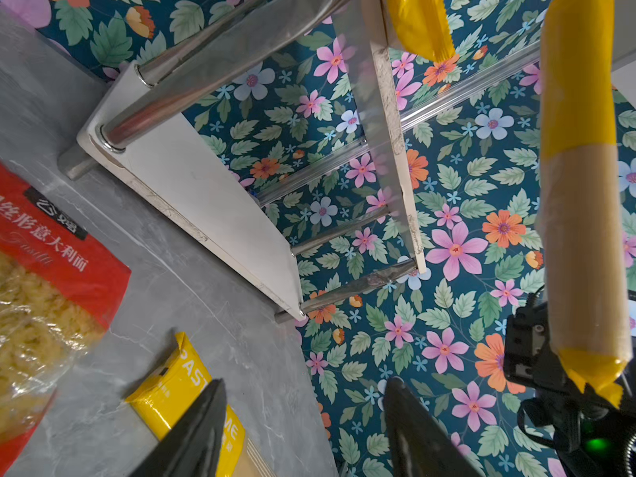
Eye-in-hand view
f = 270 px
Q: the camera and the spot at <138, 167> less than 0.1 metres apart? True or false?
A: false
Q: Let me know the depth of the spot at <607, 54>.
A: roughly 18.1 centimetres
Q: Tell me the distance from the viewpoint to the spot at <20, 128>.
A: roughly 25.5 centimetres
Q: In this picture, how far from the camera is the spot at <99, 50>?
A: roughly 38.0 centimetres
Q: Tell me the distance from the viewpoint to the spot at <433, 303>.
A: roughly 68.9 centimetres
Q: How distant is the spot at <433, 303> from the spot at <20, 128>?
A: roughly 77.6 centimetres
